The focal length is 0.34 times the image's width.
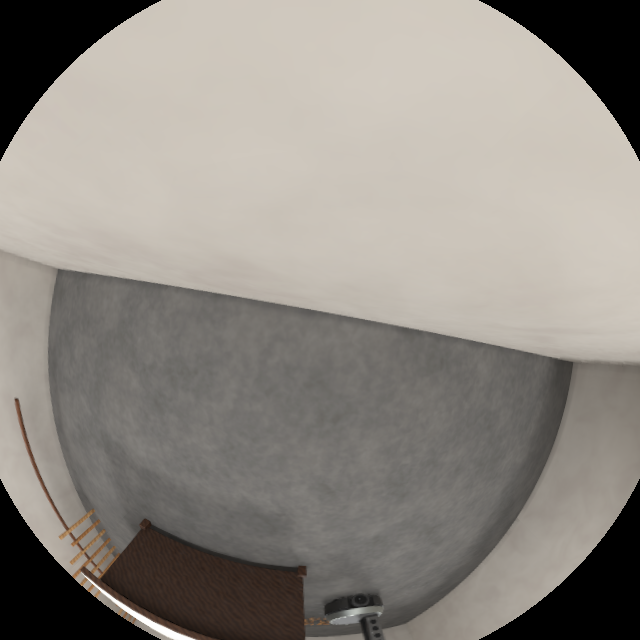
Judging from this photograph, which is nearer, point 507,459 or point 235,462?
point 235,462

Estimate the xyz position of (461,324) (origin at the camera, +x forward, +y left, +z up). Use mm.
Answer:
(553, -427, -14)

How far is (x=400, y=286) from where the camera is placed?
1.093 ft

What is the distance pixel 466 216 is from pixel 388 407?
2.998 ft

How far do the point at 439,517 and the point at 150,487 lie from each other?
1895mm

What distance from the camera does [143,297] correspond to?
829 mm

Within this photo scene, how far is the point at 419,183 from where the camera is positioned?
0.105m

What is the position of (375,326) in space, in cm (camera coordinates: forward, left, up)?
(89.6, -23.6, -2.8)

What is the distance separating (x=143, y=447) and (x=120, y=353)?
54.5cm

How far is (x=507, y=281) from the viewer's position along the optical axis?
0.193 meters

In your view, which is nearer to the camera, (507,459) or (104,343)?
(104,343)

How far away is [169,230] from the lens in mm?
226

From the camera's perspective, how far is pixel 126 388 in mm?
788

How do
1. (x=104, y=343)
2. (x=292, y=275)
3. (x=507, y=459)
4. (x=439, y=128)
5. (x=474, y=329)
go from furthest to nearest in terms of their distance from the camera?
(x=507, y=459) → (x=104, y=343) → (x=474, y=329) → (x=292, y=275) → (x=439, y=128)

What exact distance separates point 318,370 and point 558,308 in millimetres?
815

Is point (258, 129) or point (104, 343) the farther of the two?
point (104, 343)

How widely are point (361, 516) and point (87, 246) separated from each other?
1608 mm

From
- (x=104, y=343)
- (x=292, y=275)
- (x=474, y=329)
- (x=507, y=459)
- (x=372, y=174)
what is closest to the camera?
(x=372, y=174)

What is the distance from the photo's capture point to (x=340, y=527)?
0.815 meters

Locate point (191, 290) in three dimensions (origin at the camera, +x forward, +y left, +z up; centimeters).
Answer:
(85.1, 58.3, 13.4)

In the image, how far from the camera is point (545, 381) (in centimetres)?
97.2

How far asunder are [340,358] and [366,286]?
21.52 inches

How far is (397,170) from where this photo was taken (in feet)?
0.326
